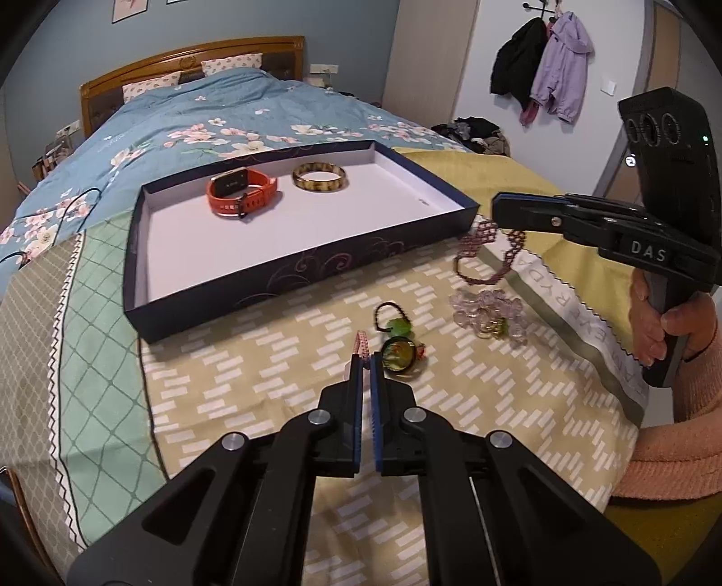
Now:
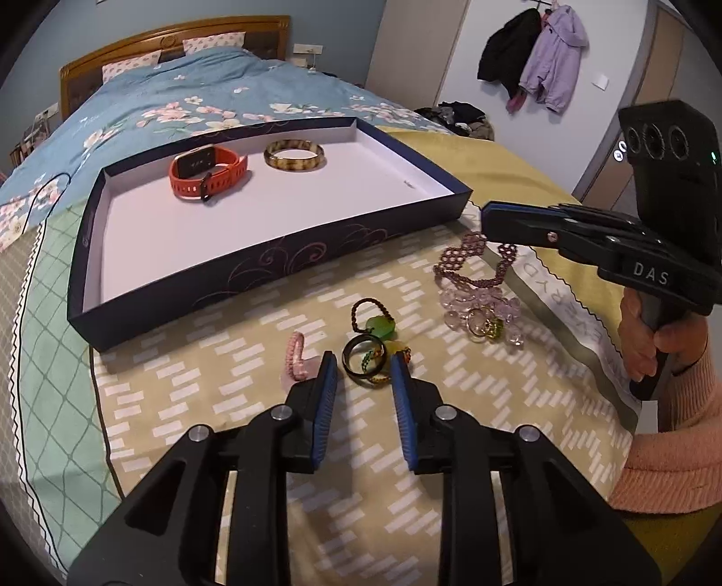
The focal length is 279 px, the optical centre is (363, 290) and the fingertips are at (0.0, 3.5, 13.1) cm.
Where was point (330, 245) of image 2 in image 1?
[354, 256]
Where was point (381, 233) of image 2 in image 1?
[399, 245]
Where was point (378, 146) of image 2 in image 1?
[395, 167]
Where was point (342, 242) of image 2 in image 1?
[364, 253]
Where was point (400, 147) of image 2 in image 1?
[415, 167]
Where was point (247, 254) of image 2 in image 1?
[284, 262]
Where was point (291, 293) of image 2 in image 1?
[322, 296]
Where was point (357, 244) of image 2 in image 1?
[378, 254]
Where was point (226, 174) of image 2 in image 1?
[260, 194]
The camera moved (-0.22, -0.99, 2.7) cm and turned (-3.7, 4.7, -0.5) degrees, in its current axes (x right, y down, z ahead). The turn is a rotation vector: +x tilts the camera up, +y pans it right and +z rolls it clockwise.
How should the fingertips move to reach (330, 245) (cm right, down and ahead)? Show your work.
Same point in image 1: (354, 256)
Lens distortion: small
With the camera's turn undone = (354, 256) rotated by (3.7, -4.7, 0.5) degrees = (331, 237)
Parallax in y = 237 - 245 = -8 px, too small to triangulate
Depth by eye ≈ 16.2 cm
Right of the camera = (x - centre x) · depth / focal length = (330 - 363) · 16.2 / 279 = -1.9 cm
Down from the camera = (y - centre y) · depth / focal length = (245 - 290) · 16.2 / 279 = -2.6 cm
From the fingertips = (right, down, depth) - fingertips = (-1.9, -2.6, 16.2) - (0.0, 3.5, 13.1) = (-1.9, -6.1, 3.1) cm
Between the fingers? no
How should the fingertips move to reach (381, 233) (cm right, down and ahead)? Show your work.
Same point in image 1: (399, 245)
Lens distortion: small
With the camera's turn undone = (399, 245) rotated by (3.7, -4.7, 0.5) degrees = (377, 227)
Parallax in y = 227 - 233 = -6 px, too small to triangulate
Depth by eye ≈ 18.6 cm
Right of the camera = (x - centre x) · depth / focal length = (381 - 363) · 18.6 / 279 = 1.2 cm
Down from the camera = (y - centre y) · depth / focal length = (233 - 290) · 18.6 / 279 = -3.8 cm
From the fingertips = (right, down, depth) - fingertips = (1.2, -3.8, 18.6) - (0.0, 3.5, 13.1) = (1.2, -7.3, 5.5) cm
Between the fingers? no
